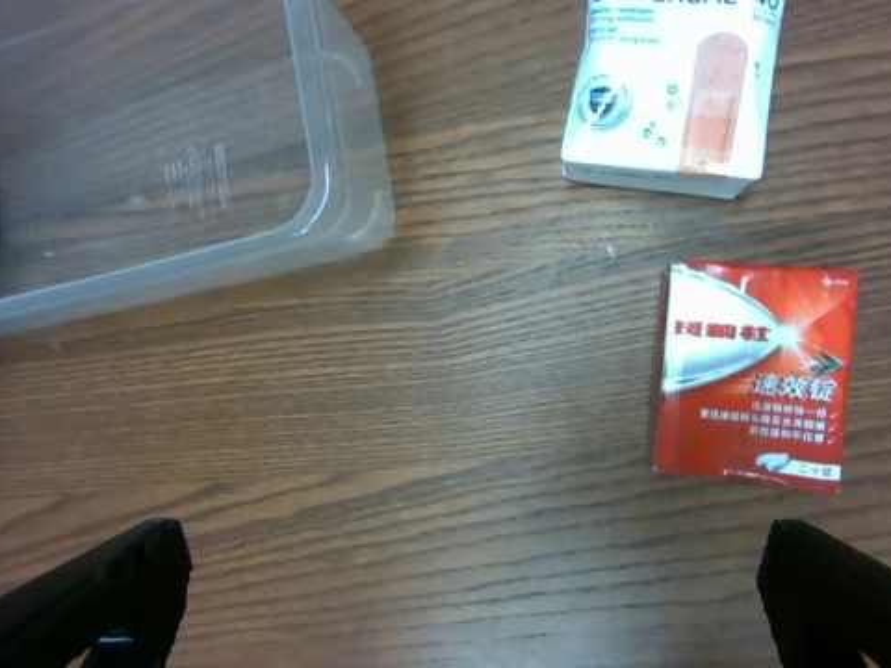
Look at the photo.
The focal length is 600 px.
If the red box seen at (758, 334) were picked up and set down at the container seen at (160, 127), it would have traveled across the image to the left.
Compared with the white box seen at (667, 123), the container seen at (160, 127) sits to the left in the photo.
Sliding the container seen at (160, 127) over to the red box seen at (758, 334) would move it in the image in this vertical direction: down.
In image terms, the vertical direction the white box seen at (667, 123) must move to reach the red box seen at (758, 334) is down.
